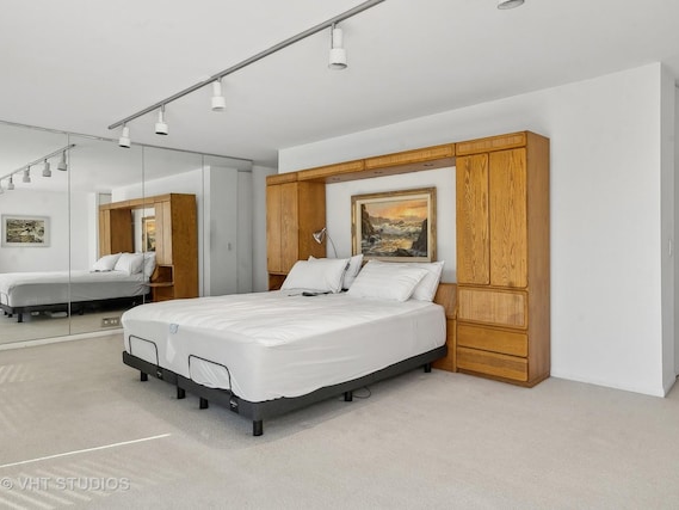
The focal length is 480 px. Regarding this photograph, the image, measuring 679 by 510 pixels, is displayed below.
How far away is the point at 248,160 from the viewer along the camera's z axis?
773 cm

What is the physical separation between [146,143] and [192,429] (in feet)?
15.1

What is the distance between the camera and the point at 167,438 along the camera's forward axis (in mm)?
2875

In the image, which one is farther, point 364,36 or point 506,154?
point 506,154

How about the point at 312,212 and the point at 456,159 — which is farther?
the point at 312,212

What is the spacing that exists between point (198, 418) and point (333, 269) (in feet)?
7.39

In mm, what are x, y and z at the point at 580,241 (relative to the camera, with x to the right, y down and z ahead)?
(1999, -109, 3957)

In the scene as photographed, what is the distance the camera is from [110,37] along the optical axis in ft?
10.1

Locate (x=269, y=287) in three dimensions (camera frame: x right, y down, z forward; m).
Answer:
(-0.93, 0.43, 6.32)

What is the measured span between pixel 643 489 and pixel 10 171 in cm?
642

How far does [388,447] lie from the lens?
2735mm

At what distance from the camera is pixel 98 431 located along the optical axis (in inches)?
117

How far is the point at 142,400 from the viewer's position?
356 centimetres

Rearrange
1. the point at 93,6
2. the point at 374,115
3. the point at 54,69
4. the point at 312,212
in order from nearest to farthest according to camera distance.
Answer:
the point at 93,6 → the point at 54,69 → the point at 374,115 → the point at 312,212

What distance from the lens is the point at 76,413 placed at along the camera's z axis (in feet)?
10.8

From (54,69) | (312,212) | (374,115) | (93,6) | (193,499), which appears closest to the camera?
(193,499)

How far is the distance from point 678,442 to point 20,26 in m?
4.61

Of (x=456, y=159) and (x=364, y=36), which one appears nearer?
(x=364, y=36)

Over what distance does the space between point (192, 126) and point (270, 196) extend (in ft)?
4.20

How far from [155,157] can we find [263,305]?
143 inches

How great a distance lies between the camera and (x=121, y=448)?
2739mm

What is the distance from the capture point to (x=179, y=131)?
5734 millimetres

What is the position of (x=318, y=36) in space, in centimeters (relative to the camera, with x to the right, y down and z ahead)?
(-14, -142, 312)
